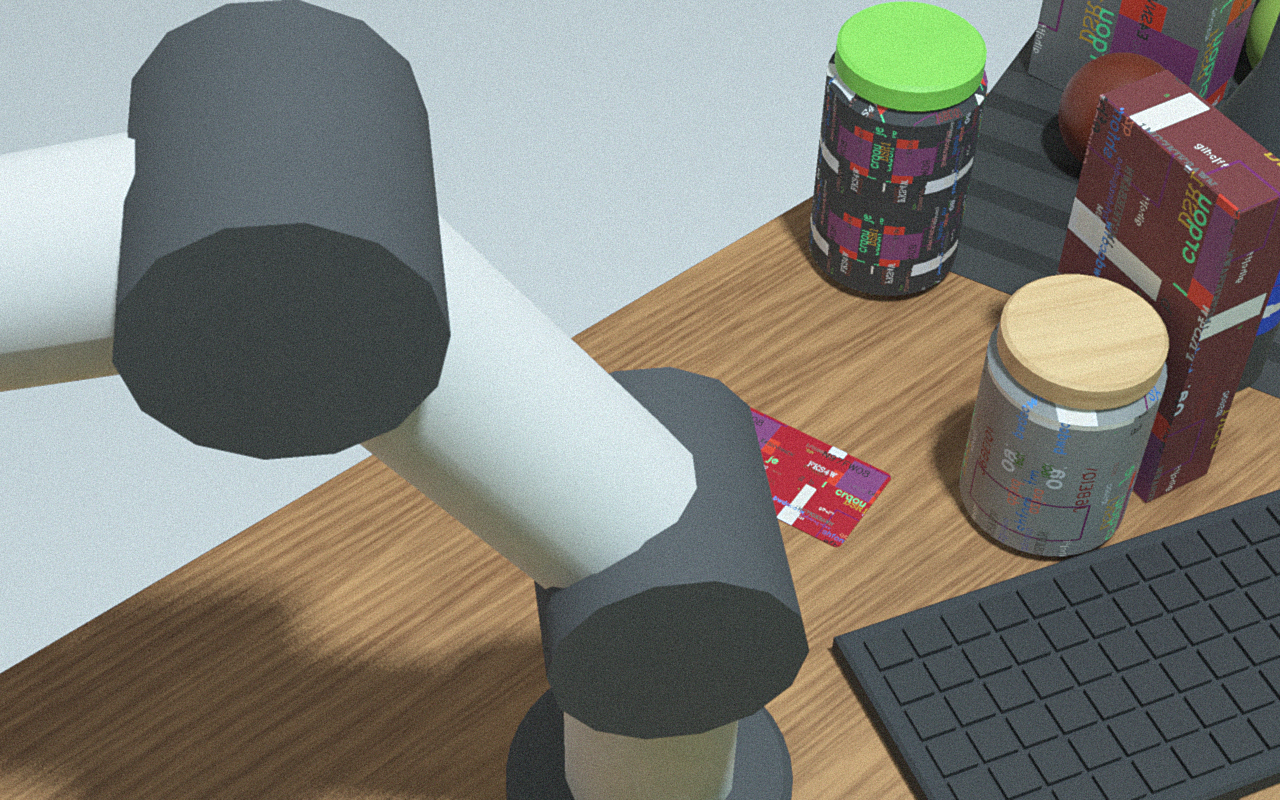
Depth reading at pixel (x=302, y=205)?
a: 10.6 in
b: 33.1 in
c: 6.0 in
d: 18.8 in
d: 18.8 in
Estimate depth: the box located at (x=1180, y=252).
a: 32.2 in
b: 196.1 in
c: 107.4 in
d: 58.8 in
a: 32.2 in
What's the depth of pixel (x=458, y=56) in this frame?
a: 96.7 in
b: 59.6 in
c: 157.1 in
a: 96.7 in
What's the distance from my viewpoint to the jar located at (x=897, y=147)?
a: 16.7 in
b: 36.3 in
b: 36.3 in
Kindly provide the distance between pixel (x=58, y=110) and the jar located at (x=897, y=147).
a: 6.7 in
b: 14.4 in
c: 66.5 in
d: 30.9 in
c: 66.5 in
From the camera's point of view, which is nearer: pixel (x=288, y=455) or pixel (x=875, y=700)?
a: pixel (x=875, y=700)
b: pixel (x=288, y=455)
b: pixel (x=288, y=455)
Find the depth of the card located at (x=816, y=481).
a: 19.1 in
b: 35.9 in
b: 35.9 in
From this vantage point, how far off is pixel (x=58, y=110)?
a: 93.2 in
b: 154.8 in
a: 93.2 in
